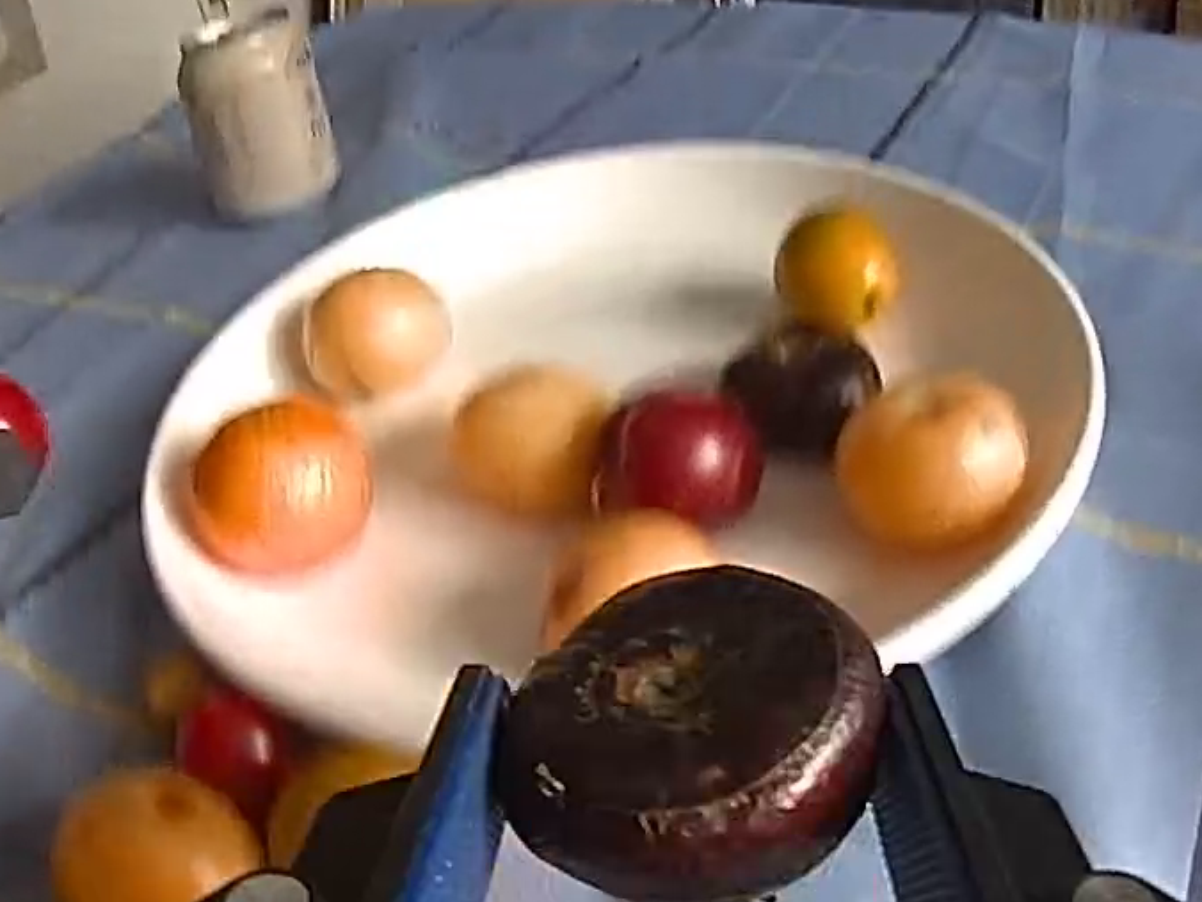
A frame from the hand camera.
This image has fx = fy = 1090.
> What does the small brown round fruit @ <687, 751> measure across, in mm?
38mm
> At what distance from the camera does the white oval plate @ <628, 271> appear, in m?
0.373m
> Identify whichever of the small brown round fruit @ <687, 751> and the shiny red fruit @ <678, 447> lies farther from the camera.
the shiny red fruit
